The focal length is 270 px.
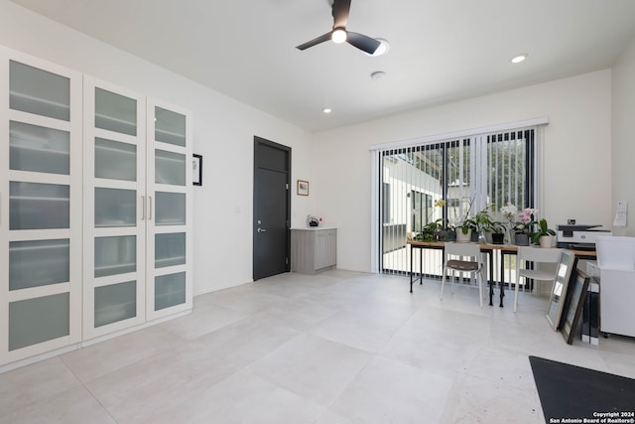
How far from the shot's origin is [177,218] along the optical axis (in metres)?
3.10

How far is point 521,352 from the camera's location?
227 cm

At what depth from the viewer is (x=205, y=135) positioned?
13.0 ft

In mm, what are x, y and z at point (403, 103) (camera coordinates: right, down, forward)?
(1425, -1796, 4492)

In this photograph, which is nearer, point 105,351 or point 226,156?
point 105,351

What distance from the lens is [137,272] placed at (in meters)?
2.74

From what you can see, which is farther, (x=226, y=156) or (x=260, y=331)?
(x=226, y=156)

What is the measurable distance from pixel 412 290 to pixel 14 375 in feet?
13.8

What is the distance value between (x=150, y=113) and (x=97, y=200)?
1014mm

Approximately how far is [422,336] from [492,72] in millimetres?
3376

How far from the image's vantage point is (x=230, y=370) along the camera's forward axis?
202 centimetres

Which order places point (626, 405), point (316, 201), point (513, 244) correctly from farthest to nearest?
1. point (316, 201)
2. point (513, 244)
3. point (626, 405)

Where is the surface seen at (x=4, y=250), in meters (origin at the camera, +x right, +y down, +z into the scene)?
(-2.34, 0.29, 2.03)

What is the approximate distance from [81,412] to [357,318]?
233 cm

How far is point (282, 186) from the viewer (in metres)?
5.36

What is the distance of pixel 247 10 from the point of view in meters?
2.46

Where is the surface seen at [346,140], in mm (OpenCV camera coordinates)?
(608, -1483, 5617)

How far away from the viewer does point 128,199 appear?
2701mm

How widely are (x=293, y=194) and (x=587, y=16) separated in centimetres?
451

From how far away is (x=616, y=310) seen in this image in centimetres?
242

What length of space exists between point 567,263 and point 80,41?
5.53 m

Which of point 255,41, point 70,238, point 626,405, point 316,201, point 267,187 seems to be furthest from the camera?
point 316,201
